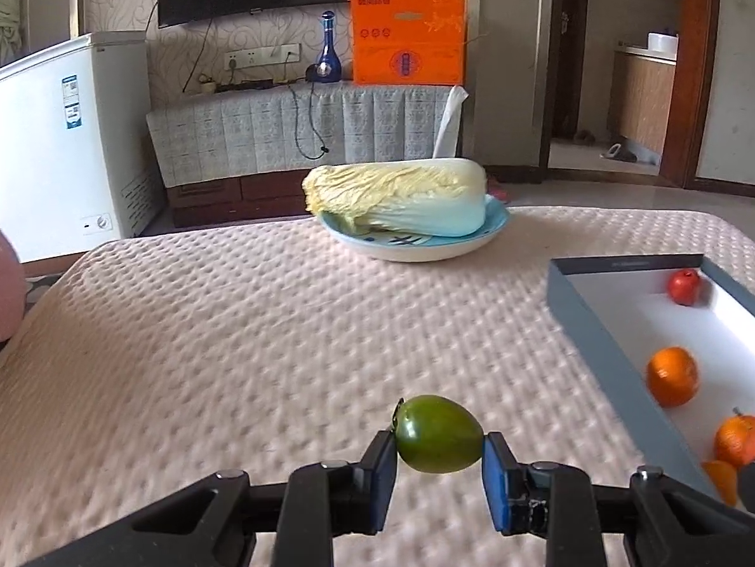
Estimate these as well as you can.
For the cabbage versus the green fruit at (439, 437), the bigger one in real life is the cabbage.
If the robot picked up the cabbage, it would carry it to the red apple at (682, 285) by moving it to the right in the frame.
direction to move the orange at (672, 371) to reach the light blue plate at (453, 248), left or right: left
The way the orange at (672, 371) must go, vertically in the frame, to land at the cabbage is up.
